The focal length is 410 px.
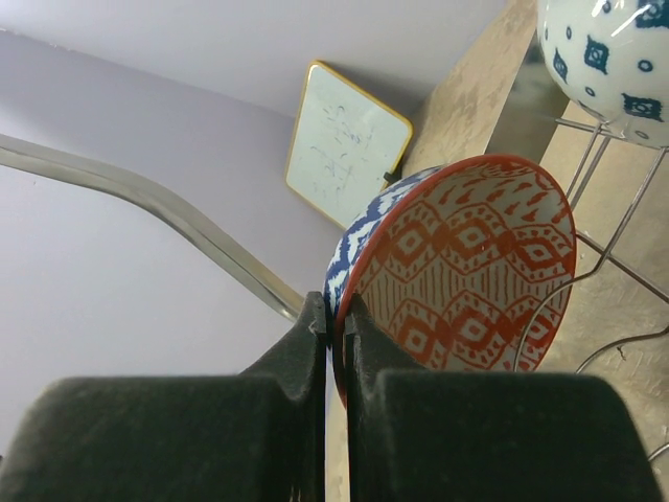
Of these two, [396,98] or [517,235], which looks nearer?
[517,235]

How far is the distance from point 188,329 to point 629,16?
2.859ft

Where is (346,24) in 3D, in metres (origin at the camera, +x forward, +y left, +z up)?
(0.550, -0.007, 0.313)

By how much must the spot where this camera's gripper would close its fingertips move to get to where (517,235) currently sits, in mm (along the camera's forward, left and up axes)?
(27, -78, 25)

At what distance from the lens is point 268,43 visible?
642 mm

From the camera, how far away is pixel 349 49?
0.605 metres

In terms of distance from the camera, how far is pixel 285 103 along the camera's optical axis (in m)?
0.831

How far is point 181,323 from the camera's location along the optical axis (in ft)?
2.790

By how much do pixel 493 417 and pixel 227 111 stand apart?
946 millimetres

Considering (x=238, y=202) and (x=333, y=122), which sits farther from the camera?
(x=238, y=202)

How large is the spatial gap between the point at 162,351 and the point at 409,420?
91.1 centimetres

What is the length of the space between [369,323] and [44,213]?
935mm

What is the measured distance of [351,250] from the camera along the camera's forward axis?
129 mm

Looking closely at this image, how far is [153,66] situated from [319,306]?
0.869m

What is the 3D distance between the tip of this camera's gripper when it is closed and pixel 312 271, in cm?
74.4

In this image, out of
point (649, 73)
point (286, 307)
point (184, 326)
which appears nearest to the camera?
point (649, 73)

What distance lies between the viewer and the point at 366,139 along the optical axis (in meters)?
0.704

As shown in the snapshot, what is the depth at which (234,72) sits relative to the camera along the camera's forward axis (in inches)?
29.87

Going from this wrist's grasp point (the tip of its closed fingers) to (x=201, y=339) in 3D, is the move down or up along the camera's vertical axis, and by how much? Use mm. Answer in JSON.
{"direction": "down", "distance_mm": 157}

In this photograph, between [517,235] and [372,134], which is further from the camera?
[372,134]

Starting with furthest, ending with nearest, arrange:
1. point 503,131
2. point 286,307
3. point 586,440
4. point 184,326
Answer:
point 184,326
point 286,307
point 503,131
point 586,440

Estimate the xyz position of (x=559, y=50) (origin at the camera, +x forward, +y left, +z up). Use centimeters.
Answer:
(12.9, -7.0, 6.5)

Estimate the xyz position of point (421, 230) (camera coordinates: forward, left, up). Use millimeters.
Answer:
(170, -33, 11)

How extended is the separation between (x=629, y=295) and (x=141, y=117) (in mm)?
920

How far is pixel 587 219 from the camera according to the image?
232 mm

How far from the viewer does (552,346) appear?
23.6 centimetres

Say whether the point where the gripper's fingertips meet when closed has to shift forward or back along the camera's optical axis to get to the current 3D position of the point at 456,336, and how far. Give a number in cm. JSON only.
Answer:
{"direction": "forward", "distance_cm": 3.6}
